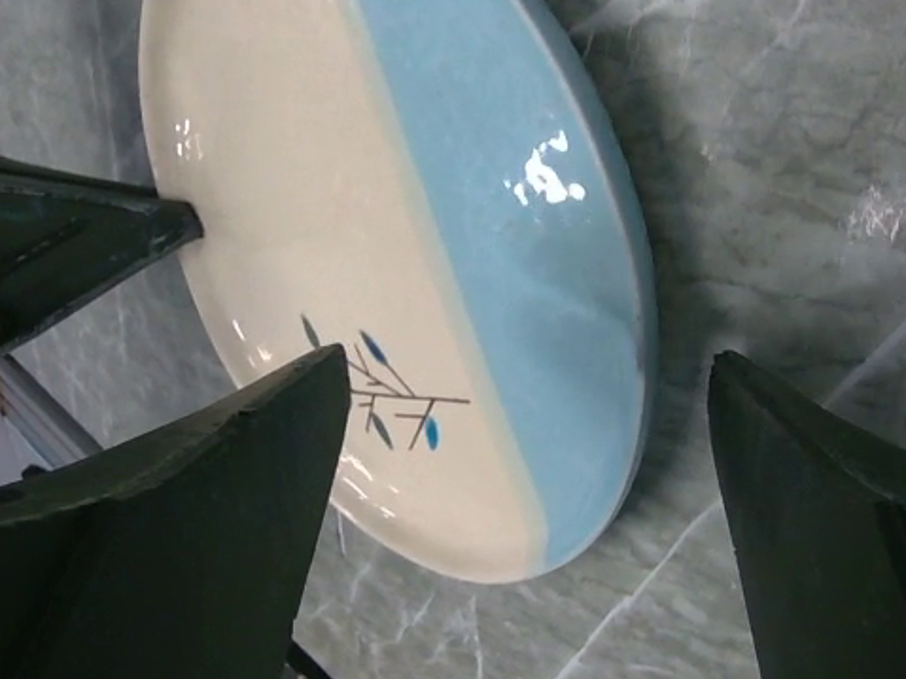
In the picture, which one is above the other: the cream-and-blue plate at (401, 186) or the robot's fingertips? The cream-and-blue plate at (401, 186).
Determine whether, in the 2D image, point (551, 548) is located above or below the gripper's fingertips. Below.
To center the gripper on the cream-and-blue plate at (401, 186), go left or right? Left.
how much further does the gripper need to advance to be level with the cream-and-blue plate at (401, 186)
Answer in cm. 5.9 centimeters.
